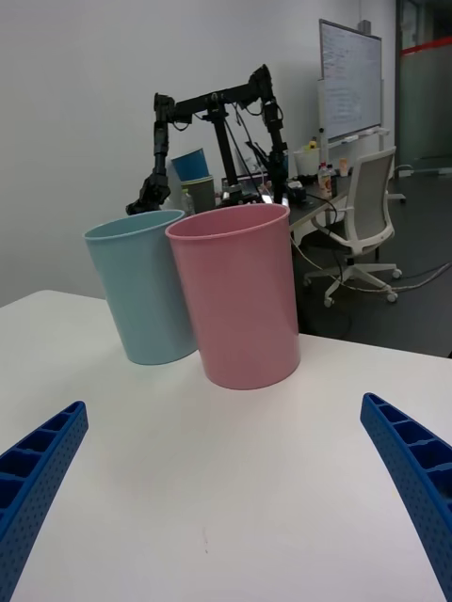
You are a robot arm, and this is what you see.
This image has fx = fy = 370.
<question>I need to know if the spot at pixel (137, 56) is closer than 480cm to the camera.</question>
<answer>yes</answer>
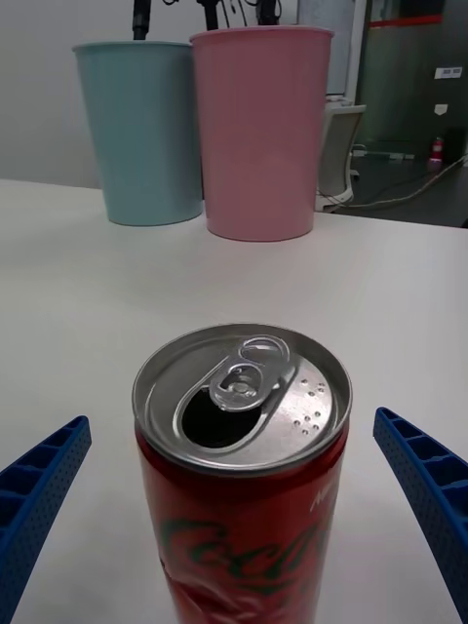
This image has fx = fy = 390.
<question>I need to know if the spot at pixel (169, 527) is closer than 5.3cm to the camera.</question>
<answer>no</answer>
